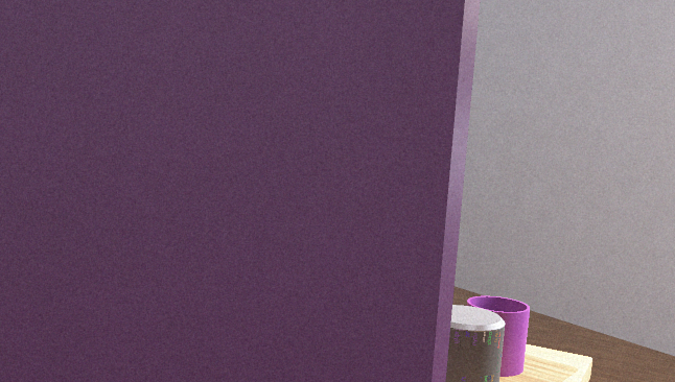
Taking depth into account, the can seen at (472, 373) and the spot at pixel (481, 372) are 8 millimetres apart.
The camera sees the can seen at (472, 373) at a depth of 668 millimetres.
The camera is separated from the spot at pixel (335, 48) by 314 millimetres.
The distance between the lens and the spot at pixel (481, 372) is 670 millimetres.
